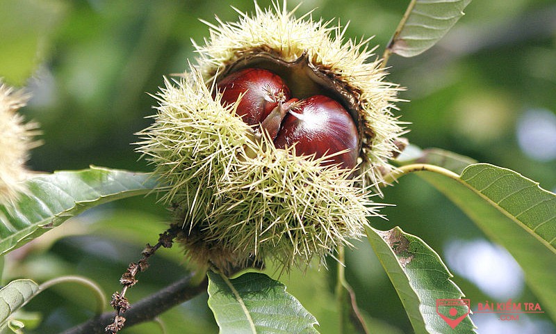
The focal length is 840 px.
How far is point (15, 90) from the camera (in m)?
0.285
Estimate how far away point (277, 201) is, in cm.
24.6
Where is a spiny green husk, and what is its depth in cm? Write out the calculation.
Location: (247, 186)
Edges: (151, 126), (345, 243)
Span in pixels = √((345 - 151)² + (243 - 126)²) = 227 px
Physical span ≈ 6.8 cm
Distance = focal length · physical span / span in pixels = 840 · 6.8 / 227 = 25.2 cm
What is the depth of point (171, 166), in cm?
25.7
